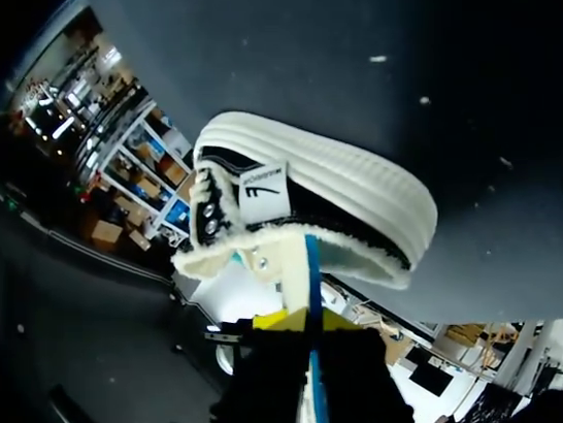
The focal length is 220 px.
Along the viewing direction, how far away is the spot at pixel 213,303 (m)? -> 3.871m
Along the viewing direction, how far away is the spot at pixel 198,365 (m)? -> 3.022m
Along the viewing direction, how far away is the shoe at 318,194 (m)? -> 0.116m
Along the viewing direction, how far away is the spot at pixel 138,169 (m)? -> 2.209m
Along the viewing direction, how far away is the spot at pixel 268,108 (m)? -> 0.142m
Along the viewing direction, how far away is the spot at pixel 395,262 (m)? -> 0.094m
